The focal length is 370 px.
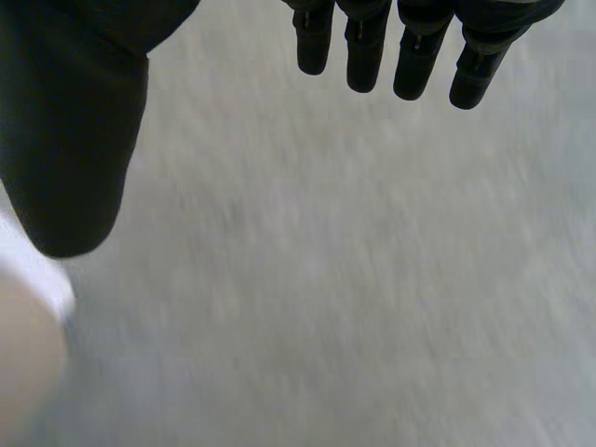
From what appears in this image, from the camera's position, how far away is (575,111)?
2.282ft

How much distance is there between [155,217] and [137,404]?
346 mm

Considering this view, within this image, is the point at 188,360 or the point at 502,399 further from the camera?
the point at 502,399

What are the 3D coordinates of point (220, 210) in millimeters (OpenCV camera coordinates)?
(-123, -16, 605)

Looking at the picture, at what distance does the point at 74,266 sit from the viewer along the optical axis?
0.579m

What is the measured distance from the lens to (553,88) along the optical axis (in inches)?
26.60

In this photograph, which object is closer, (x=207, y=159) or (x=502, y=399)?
(x=207, y=159)

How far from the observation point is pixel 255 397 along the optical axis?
0.696m

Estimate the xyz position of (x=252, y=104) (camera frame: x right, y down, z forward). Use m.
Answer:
(-0.066, -0.183, 0.579)

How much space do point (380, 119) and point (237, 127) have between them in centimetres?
24.1

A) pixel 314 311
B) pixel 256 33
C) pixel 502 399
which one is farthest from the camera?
pixel 502 399

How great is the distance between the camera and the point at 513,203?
0.714 meters

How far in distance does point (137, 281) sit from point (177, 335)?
119 mm

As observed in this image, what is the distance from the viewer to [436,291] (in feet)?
2.373

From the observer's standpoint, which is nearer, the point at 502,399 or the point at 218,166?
the point at 218,166

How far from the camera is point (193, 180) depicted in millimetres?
586

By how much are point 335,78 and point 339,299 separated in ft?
1.274

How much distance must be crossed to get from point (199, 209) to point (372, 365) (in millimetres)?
457

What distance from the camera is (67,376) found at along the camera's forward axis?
2.021 feet

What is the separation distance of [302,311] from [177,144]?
36.1 cm

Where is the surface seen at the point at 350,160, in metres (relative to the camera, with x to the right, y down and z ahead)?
(0.095, -0.103, 0.630)

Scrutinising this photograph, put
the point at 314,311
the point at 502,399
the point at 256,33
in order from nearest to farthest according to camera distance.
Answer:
1. the point at 256,33
2. the point at 314,311
3. the point at 502,399

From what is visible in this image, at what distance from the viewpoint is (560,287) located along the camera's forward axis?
2.573 ft
